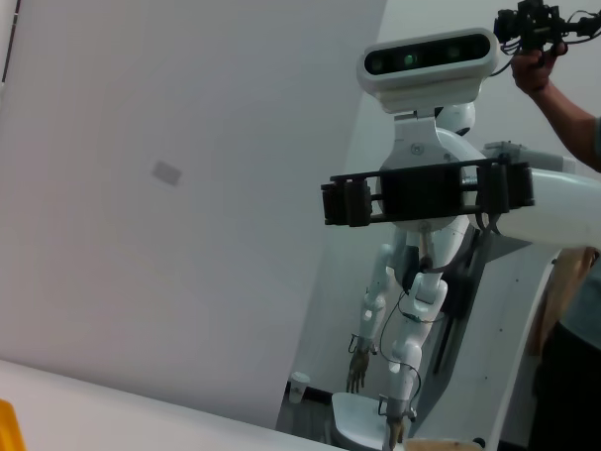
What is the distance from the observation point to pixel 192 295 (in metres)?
0.714

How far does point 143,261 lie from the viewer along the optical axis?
2.324ft

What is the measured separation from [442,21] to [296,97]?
155.5 cm

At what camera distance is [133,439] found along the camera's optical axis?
1.990 feet

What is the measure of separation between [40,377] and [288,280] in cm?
31.4

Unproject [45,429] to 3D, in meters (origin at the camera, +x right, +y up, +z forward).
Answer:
(-0.252, -0.202, 0.597)

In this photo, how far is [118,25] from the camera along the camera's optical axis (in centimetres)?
68.1

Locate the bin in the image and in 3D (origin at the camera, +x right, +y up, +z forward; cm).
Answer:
(1, 435), at (-18.4, -12.9, 37.1)

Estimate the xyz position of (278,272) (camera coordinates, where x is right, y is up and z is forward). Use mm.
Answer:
(-26, -56, 716)

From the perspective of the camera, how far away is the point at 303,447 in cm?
65.2

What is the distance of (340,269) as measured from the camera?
6.712ft

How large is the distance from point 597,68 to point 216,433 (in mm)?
1887

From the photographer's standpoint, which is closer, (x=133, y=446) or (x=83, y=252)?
(x=133, y=446)

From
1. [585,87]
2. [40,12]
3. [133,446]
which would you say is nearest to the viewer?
[133,446]

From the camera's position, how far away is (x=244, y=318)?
28.32 inches

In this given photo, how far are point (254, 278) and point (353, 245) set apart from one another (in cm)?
134.0

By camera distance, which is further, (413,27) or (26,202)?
(413,27)

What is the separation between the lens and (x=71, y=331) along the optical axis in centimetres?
71.4
